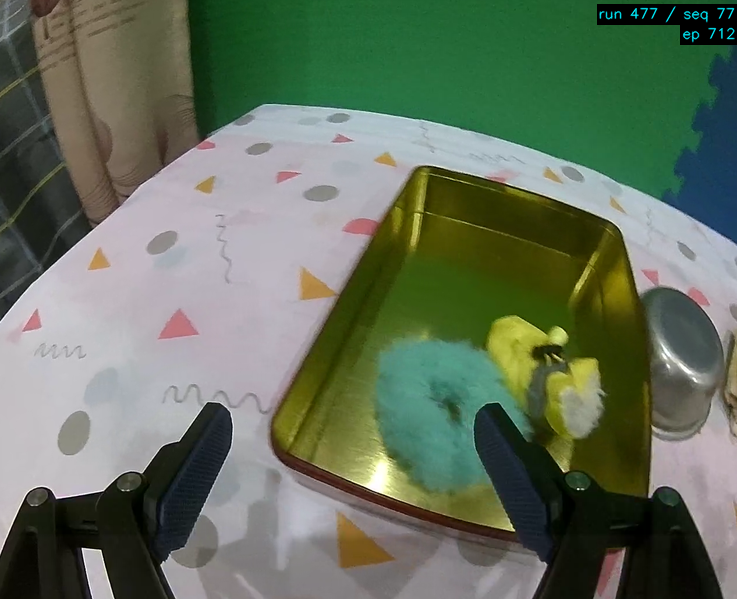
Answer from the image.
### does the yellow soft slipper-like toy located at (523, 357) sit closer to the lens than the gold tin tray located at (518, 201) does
Yep.

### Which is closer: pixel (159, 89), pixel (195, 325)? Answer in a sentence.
From the camera's viewpoint, the closer of pixel (159, 89) and pixel (195, 325) is pixel (195, 325).

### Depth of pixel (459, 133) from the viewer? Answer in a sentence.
The scene depth at pixel (459, 133) is 0.417 meters.

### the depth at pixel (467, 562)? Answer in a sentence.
Pixel (467, 562) appears at a camera distance of 0.136 meters.

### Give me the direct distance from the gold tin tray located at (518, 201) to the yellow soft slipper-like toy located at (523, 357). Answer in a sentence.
The distance from the gold tin tray located at (518, 201) to the yellow soft slipper-like toy located at (523, 357) is 0.137 meters.

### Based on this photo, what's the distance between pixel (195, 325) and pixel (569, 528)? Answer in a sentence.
Taking depth into account, pixel (195, 325) and pixel (569, 528) are 0.233 meters apart.

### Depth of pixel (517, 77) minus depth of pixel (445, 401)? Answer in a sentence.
Behind pixel (445, 401), at a greater camera distance, sits pixel (517, 77), by 0.185 meters.

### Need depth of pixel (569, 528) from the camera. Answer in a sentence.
Pixel (569, 528) sits 0.055 meters from the camera.

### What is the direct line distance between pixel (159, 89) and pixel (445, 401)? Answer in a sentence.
Pixel (445, 401) lies at a distance from pixel (159, 89) of about 0.544 meters.

